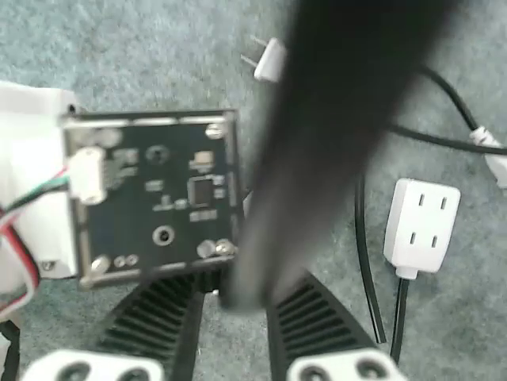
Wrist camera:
> If I'm looking through this camera, how far away is the loose white two-prong plug in inches? Roughly is fine.
About 8 in.
> What length does the white outlet block have in inches? Roughly is fine.
About 2 in.
> Tell me the distance between the camera and the white outlet block. Report lengths in inches. Roughly is fine.
About 8 in.
